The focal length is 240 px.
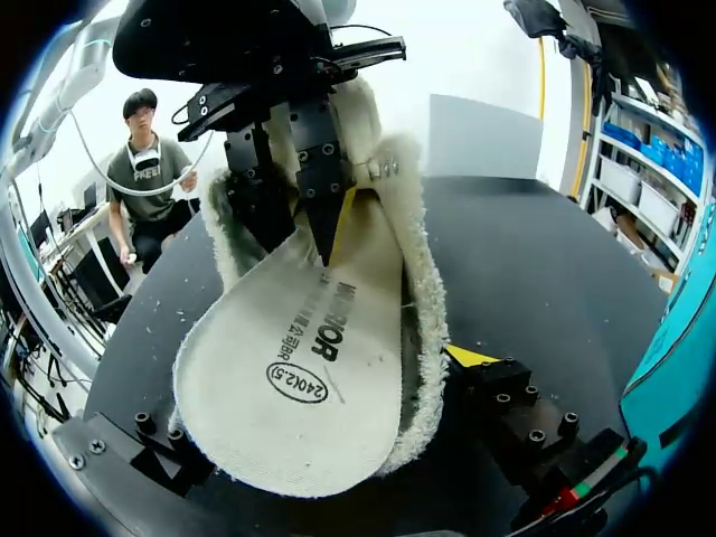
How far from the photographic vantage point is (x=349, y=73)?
8.9 centimetres

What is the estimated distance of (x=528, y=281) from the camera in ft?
0.525

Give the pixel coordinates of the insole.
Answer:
(303, 370)

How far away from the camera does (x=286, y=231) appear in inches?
4.79

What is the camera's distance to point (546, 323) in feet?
0.411

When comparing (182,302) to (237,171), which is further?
(182,302)

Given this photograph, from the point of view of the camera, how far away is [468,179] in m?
0.351

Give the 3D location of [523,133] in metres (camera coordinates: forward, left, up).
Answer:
(0.324, -0.315, 0.257)

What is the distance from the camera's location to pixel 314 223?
0.109 m

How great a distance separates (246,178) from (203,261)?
5.56 inches

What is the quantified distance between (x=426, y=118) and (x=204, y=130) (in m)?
0.317

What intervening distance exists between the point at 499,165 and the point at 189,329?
50.7 cm

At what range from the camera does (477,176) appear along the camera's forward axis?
0.369 m

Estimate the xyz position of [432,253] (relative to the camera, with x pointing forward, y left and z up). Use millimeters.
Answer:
(195, -61, 11)

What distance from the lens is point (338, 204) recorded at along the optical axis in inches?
4.14

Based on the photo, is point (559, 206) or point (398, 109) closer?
point (559, 206)

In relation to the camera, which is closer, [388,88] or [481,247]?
[481,247]

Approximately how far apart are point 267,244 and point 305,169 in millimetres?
44
